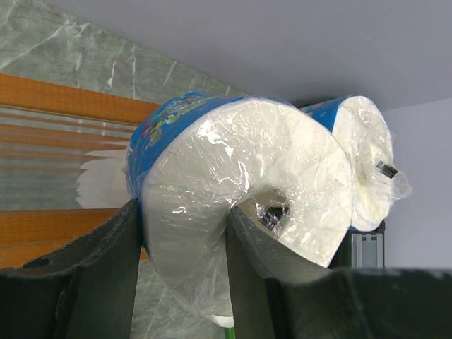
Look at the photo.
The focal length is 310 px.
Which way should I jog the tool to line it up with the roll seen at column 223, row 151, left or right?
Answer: Right.
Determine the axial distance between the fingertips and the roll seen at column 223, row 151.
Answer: 0.7 centimeters.
